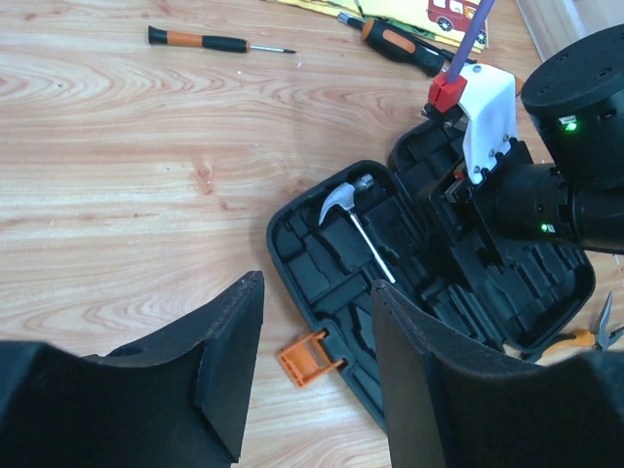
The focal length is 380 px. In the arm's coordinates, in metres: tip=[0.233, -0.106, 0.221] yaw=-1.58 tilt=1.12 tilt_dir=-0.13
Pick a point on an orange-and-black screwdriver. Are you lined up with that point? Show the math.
Orange-and-black screwdriver: at (228, 44)
Where the gripper would land, going straight down: (260, 308)
Gap right in the picture ≈ -0.049 m
Gap up in the picture ≈ 0.253 m
Picture right, in the arm's axes = (cos(yaw), sin(yaw)) = (cos(-1.58), sin(-1.58)) = (-0.009, -1.000)
Picture up, in the arm's axes = (-sin(yaw), cos(yaw)) = (1.000, -0.009)
Move = gap right * picture right + gap up * picture up = -0.049 * (-0.009, -1.000) + 0.253 * (1.000, -0.009) = (0.253, 0.047) m
New position = tip + move = (0.233, -0.106) + (0.253, 0.047) = (0.486, -0.059) m
Distance to move = sqrt(0.253^2 + 0.047^2) = 0.257 m
Lined up (within 0.02 m)? 0.257 >= 0.02, so no
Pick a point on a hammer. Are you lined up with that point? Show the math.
Hammer: at (341, 197)
Where the gripper would land, going straight down: (260, 308)
Gap right in the picture ≈ 0.066 m
Gap up in the picture ≈ 0.104 m
Picture right, in the arm's axes = (cos(yaw), sin(yaw)) = (cos(-1.58), sin(-1.58)) = (-0.009, -1.000)
Picture up, in the arm's axes = (-sin(yaw), cos(yaw)) = (1.000, -0.009)
Move = gap right * picture right + gap up * picture up = 0.066 * (-0.009, -1.000) + 0.104 * (1.000, -0.009) = (0.103, -0.067) m
New position = tip + move = (0.233, -0.106) + (0.103, -0.067) = (0.336, -0.173) m
Distance to move = sqrt(0.103^2 + (-0.067)^2) = 0.123 m
Lined up (within 0.02 m)? 0.123 >= 0.02, so no
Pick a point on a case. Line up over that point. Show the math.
Case: at (499, 290)
Where the gripper would land, going straight down: (260, 308)
Gap right in the picture ≈ 0.241 m
Gap up in the picture ≈ 0.026 m
Picture right, in the arm's axes = (cos(yaw), sin(yaw)) = (cos(-1.58), sin(-1.58)) = (-0.009, -1.000)
Picture up, in the arm's axes = (-sin(yaw), cos(yaw)) = (1.000, -0.009)
Move = gap right * picture right + gap up * picture up = 0.241 * (-0.009, -1.000) + 0.026 * (1.000, -0.009) = (0.024, -0.241) m
New position = tip + move = (0.233, -0.106) + (0.024, -0.241) = (0.257, -0.347) m
Distance to move = sqrt(0.024^2 + (-0.241)^2) = 0.242 m
Lined up already (within 0.02 m)? 0.242 >= 0.02, so no
